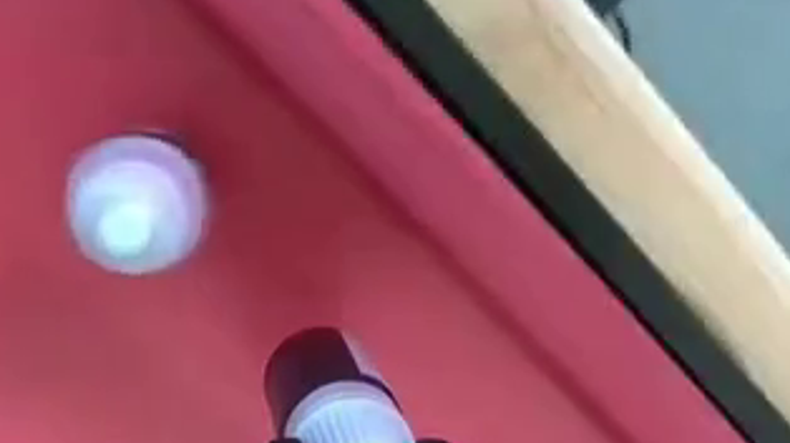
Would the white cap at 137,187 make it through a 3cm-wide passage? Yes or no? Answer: Yes
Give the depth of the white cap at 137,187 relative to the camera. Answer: Close to 10cm.
